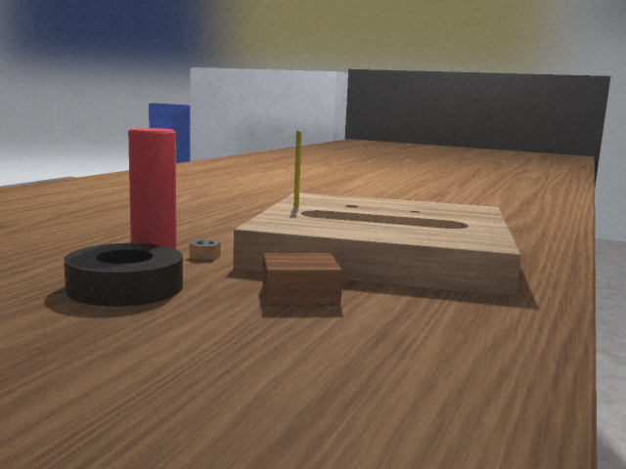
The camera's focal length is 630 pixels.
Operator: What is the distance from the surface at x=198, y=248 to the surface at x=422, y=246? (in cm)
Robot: 15.2 cm.
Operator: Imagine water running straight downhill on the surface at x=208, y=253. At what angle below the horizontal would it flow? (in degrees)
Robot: 90 deg.
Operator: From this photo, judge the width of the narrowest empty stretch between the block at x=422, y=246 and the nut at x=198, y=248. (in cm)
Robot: 1.8 cm.
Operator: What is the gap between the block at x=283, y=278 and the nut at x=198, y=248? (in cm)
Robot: 6.6 cm.
